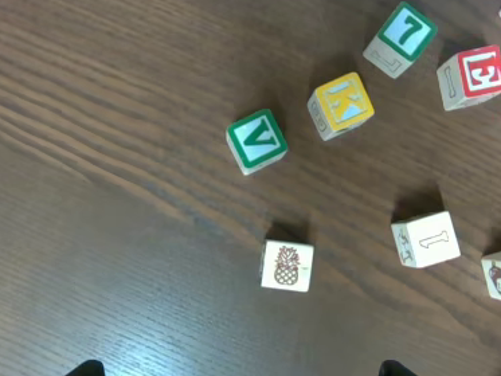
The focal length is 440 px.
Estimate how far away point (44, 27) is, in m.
0.30
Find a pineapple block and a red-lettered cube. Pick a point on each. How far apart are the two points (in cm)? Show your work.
Pineapple block: at (289, 257), depth ≈ 27.6 cm
Red-lettered cube: at (470, 75), depth ≈ 27.9 cm
Offset across the image ≈ 16.6 cm
Depth offset = 27.9 - 27.6 = 0.3 cm
Distance = √(offset across the image² + depth offset²) = √(16.6² + 0.3²) = 16.6 cm
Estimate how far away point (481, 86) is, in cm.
27.9
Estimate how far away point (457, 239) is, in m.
0.31
